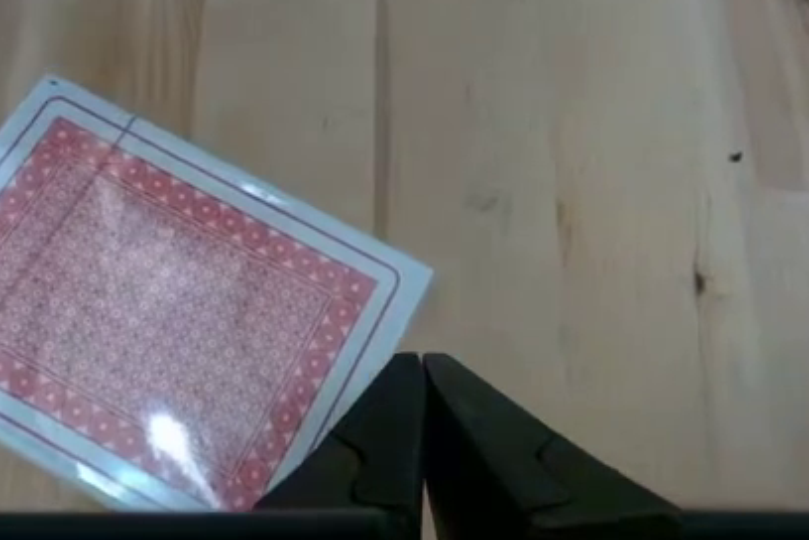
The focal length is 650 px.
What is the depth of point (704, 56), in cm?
16.7
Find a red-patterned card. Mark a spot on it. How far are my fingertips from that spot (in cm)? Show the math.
Where the fingertips would meet: at (428, 384), depth ≈ 11.0 cm
Red-patterned card: at (129, 308), depth ≈ 14.0 cm
Ahead = object depth − fingertip depth = 14.0 − 11.0 = 3.0 cm
Right of the fingertips ≈ -6.2 cm
Down from the fingertips ≈ -1.1 cm
Total distance = √(ahead² + right² + down²) = √(3.0² + (-6.2)² + (-1.1)²) = 7.0 cm
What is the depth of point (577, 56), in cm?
16.4
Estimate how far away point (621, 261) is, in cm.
15.0
